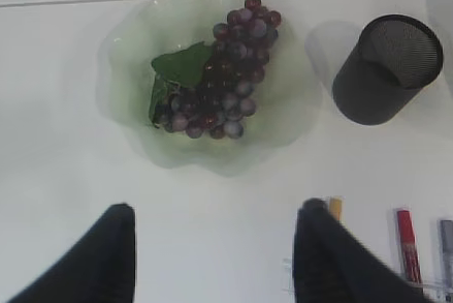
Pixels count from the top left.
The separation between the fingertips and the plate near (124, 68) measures 440 mm.
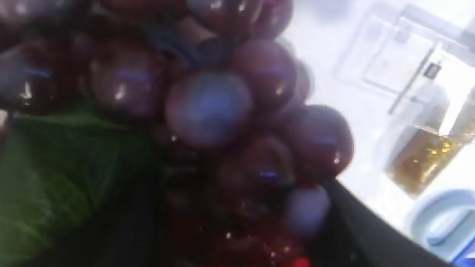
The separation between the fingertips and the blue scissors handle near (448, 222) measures 120 mm.
